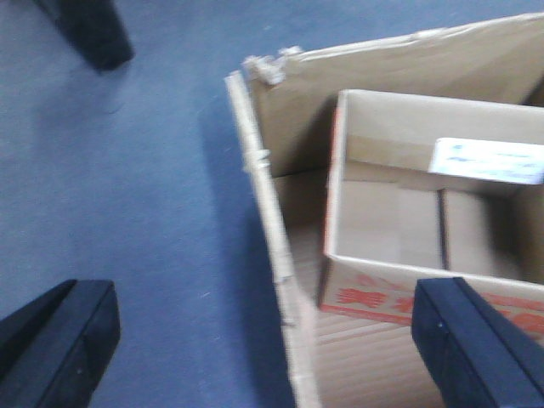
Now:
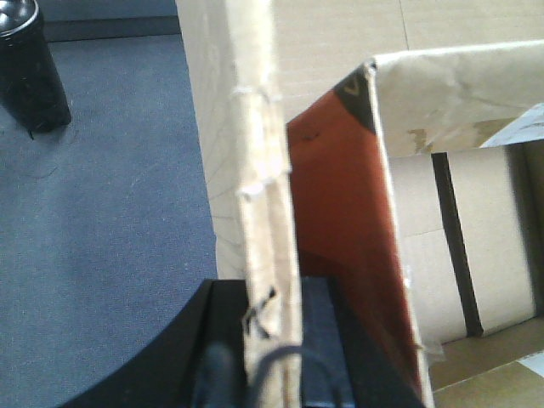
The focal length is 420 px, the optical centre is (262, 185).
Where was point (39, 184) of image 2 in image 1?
[109, 119]
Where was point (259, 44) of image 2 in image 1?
moved
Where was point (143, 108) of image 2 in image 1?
[203, 36]
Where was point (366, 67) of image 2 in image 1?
moved
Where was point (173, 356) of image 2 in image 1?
on the gripper
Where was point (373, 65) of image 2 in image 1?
moved
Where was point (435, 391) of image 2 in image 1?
hidden
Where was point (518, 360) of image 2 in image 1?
out of view
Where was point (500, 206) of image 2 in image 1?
out of view
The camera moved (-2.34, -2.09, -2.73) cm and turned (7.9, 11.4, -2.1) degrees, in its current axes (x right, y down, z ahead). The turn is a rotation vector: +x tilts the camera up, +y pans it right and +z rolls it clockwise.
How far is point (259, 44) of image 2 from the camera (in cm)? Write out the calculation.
Match in image 1: it moved, so can't triangulate
Estimated depth ≈ 8.0 cm
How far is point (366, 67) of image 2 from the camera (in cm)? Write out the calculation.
Match in image 1: it moved, so can't triangulate
Estimated depth ≈ 11.6 cm
